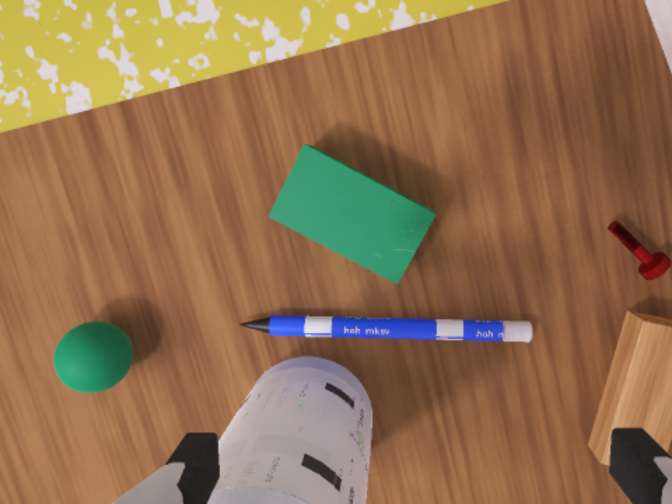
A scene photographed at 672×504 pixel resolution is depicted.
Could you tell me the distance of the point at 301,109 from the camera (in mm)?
256

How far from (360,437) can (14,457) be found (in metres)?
0.20

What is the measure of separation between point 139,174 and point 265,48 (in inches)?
3.43

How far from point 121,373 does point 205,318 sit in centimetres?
4.6

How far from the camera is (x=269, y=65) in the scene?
255mm

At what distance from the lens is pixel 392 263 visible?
0.24 metres

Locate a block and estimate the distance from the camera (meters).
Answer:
(352,213), 0.237 meters

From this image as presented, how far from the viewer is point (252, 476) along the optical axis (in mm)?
171

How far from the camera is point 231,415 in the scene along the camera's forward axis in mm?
286

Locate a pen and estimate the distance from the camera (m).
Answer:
(394, 328), 0.259 m

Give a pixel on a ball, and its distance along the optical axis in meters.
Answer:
(93, 357), 0.254 meters

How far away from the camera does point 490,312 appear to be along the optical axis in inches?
10.32

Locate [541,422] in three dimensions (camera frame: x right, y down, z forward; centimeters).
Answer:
(10.7, 8.8, 26.9)

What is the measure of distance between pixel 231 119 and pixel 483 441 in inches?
8.18

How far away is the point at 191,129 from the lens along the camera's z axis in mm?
264

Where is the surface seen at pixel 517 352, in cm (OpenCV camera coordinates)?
(9.2, 5.1, 26.4)

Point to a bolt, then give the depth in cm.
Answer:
[641, 254], 24.0 cm

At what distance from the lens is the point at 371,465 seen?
282 mm
